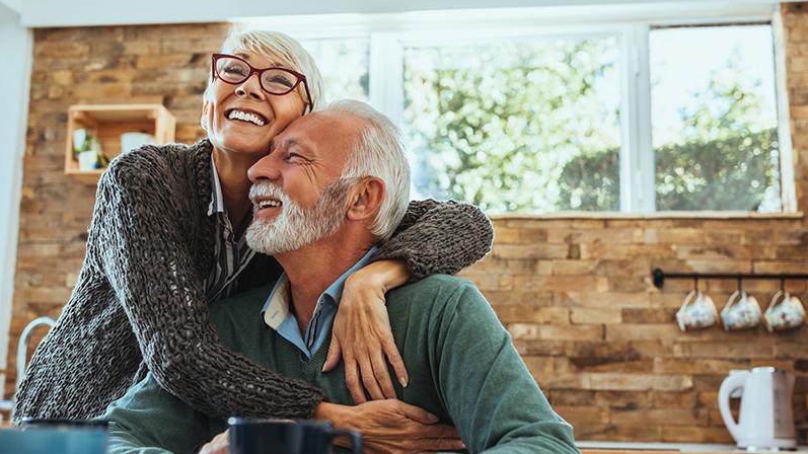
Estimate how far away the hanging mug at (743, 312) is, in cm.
327.9
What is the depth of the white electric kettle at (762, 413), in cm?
308.6
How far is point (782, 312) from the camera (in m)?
3.264
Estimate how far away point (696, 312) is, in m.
3.320
